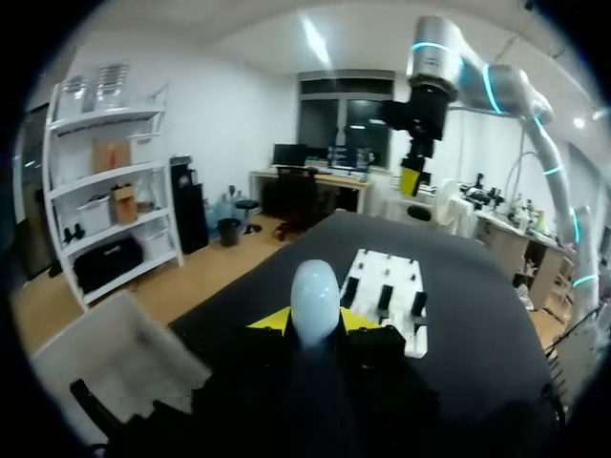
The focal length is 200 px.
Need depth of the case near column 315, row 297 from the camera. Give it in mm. 93 mm
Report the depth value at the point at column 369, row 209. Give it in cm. 281.1 cm
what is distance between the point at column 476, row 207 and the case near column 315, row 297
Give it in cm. 198.0 cm
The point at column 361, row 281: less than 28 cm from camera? no
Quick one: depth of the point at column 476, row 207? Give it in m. 1.381 m
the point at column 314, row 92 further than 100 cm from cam yes
